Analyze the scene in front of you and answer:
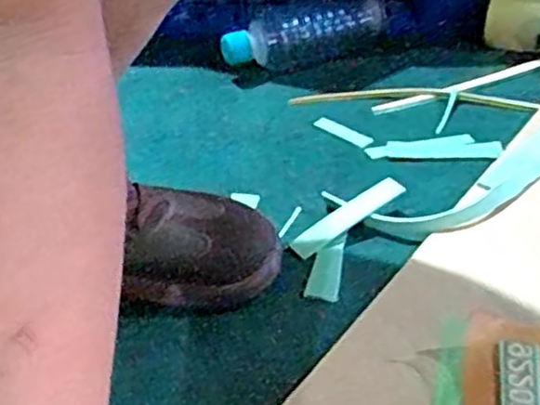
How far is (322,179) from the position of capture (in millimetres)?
590

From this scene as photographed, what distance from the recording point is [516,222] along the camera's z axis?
0.81m

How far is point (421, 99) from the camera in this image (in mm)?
681

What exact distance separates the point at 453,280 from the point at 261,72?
35.9 cm

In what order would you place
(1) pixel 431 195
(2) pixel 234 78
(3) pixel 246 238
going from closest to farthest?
(3) pixel 246 238 < (1) pixel 431 195 < (2) pixel 234 78

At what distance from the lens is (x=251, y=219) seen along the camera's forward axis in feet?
1.65

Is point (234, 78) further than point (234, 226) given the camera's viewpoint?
Yes

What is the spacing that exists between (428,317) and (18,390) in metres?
0.29

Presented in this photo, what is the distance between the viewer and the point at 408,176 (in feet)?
1.94

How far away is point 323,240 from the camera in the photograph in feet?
1.72

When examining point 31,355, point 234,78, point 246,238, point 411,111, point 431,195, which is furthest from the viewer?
point 234,78

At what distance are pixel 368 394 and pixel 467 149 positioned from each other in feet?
0.89

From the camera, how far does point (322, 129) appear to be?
0.66 metres

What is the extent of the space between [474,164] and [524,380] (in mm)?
242

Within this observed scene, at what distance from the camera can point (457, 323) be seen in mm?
423

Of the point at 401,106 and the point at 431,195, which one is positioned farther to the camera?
the point at 401,106

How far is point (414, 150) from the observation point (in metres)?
0.62

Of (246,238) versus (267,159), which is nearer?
(246,238)

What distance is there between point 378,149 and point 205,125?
0.16 m

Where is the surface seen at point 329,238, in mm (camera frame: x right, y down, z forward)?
(42, 25, 526)

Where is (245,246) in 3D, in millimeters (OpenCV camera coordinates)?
(-16, 29, 491)

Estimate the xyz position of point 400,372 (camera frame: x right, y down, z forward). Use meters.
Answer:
(0.073, 0.095, 0.417)

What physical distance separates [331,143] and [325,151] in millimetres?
12
